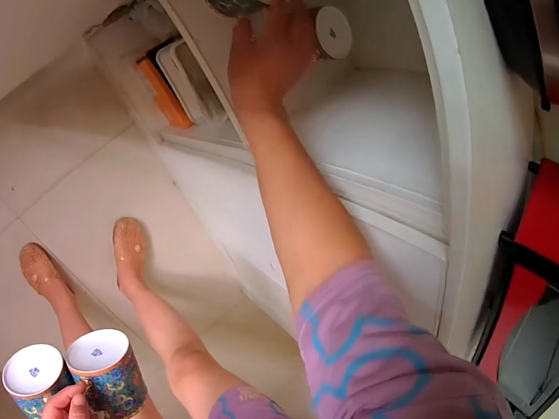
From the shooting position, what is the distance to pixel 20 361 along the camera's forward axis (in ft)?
0.956

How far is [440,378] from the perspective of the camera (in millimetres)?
169

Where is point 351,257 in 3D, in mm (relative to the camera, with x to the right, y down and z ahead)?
(69, 43, 310)

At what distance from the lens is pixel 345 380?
0.715ft

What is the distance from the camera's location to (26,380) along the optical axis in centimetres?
27.2

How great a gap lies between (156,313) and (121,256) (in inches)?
8.31

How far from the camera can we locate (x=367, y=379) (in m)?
0.206

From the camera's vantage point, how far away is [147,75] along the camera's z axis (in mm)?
680

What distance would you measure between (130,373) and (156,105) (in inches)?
24.72

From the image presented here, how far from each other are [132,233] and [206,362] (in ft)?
1.447

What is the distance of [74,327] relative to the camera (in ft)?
2.321

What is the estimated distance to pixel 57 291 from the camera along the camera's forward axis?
726mm

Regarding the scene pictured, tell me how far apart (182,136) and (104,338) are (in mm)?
536

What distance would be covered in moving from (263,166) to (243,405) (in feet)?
1.418

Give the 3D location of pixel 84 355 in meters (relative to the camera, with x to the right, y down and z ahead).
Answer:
(-0.230, 0.179, 0.330)

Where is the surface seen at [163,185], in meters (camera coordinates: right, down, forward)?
(-0.347, -0.076, 0.975)

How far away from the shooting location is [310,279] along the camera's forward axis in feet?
1.003
